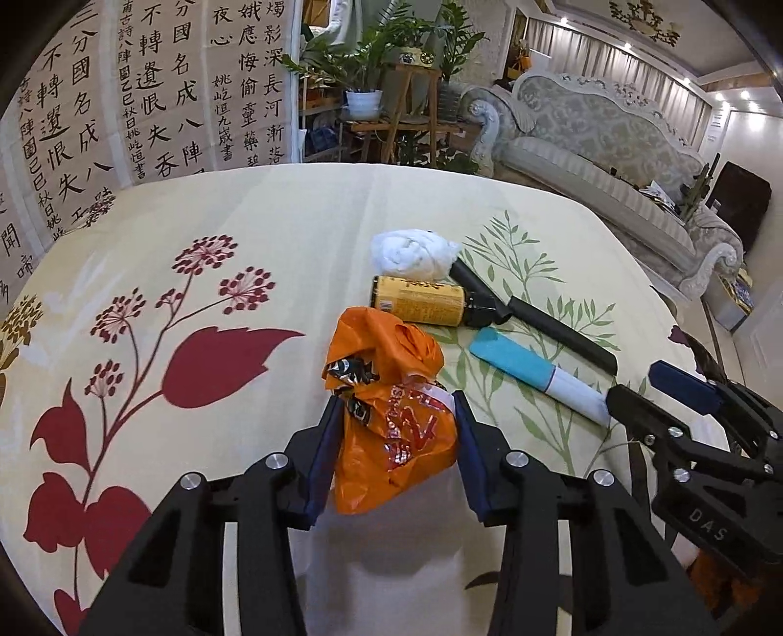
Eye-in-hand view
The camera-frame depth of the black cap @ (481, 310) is 16.4 cm.
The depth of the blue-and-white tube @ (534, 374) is 14.9 cm.
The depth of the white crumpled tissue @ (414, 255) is 16.3 cm.
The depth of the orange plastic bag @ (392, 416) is 9.6 cm.
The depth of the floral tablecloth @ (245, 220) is 23.0 cm.
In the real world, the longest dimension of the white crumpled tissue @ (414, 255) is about 5.0 cm.
